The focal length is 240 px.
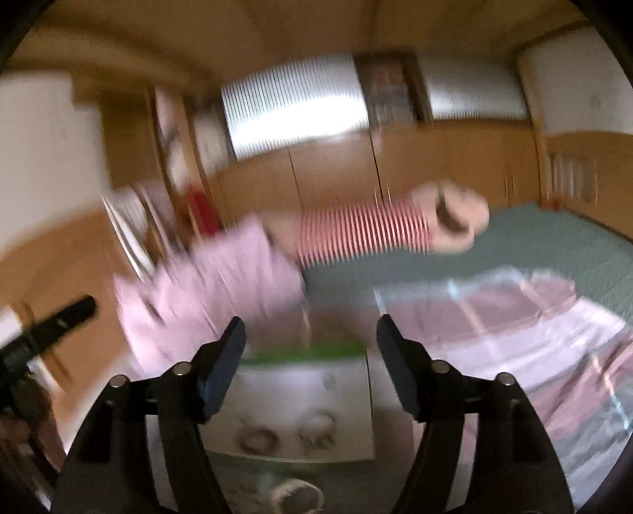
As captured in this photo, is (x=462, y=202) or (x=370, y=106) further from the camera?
(x=370, y=106)

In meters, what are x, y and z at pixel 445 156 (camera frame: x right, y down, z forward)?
(0.635, -0.483, 0.973)

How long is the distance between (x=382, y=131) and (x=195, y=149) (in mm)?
907

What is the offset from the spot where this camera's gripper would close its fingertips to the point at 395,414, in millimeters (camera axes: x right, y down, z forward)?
(125, 202, 168)

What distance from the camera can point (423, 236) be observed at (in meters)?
0.822

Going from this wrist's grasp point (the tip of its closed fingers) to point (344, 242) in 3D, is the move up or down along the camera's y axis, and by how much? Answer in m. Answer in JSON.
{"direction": "up", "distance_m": 0.094}

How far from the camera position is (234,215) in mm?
1191

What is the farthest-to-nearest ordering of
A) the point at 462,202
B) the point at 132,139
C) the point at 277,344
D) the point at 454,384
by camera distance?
the point at 132,139
the point at 462,202
the point at 277,344
the point at 454,384

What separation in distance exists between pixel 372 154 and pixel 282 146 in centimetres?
43.2

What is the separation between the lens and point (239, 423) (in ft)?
1.092

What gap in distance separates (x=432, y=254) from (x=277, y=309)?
1.760 feet

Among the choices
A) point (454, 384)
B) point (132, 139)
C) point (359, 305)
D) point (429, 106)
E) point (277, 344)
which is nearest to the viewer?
point (454, 384)

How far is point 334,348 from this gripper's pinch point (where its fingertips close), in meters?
0.282

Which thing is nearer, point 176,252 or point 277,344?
point 277,344

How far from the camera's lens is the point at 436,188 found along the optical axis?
862 millimetres

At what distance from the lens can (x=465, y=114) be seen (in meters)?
0.909

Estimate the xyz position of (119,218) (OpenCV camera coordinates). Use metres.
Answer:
(-0.606, -0.122, 0.580)

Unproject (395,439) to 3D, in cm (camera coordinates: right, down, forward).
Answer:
(11.6, 25.7, 25.8)

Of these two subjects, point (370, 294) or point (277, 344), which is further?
point (370, 294)

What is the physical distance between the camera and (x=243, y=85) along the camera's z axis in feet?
3.276

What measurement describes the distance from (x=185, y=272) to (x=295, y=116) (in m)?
0.901

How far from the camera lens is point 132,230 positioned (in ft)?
2.092

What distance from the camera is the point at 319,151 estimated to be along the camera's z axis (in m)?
1.042

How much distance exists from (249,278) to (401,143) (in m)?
0.891

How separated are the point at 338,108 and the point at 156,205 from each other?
0.925 m

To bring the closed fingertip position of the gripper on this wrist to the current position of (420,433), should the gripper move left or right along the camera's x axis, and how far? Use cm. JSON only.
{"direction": "right", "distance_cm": 15.1}

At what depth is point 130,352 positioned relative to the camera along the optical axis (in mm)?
540
